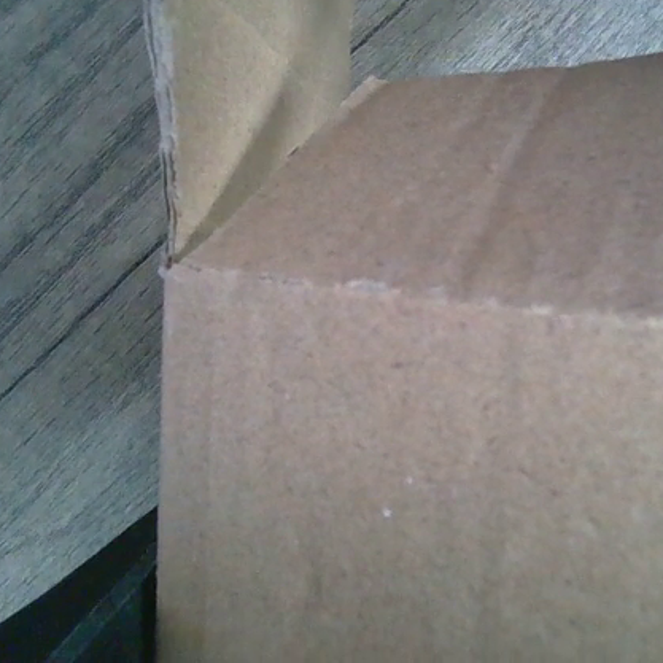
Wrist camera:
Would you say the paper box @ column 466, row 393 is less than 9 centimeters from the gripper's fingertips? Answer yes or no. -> Yes.
